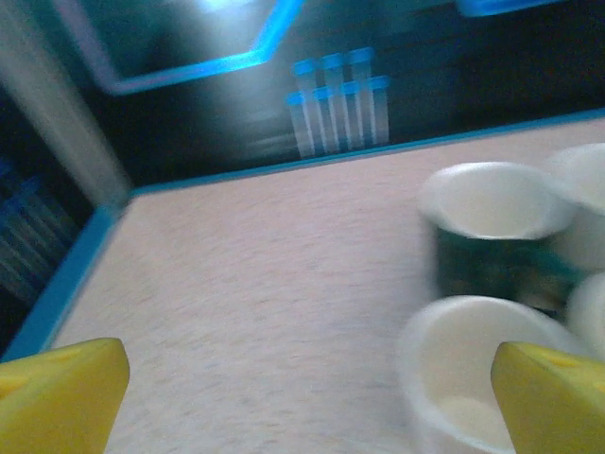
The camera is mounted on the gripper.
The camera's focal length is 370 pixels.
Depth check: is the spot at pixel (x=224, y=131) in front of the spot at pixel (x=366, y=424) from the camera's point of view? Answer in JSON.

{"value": false}

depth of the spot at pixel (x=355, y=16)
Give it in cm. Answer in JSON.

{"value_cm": 44.3}

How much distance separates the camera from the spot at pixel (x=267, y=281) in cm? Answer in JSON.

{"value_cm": 38.2}

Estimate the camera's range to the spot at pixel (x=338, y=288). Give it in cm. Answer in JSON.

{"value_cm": 35.7}

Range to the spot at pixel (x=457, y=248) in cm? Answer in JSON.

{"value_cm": 24.3}

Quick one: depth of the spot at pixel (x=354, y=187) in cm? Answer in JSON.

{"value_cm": 47.3}

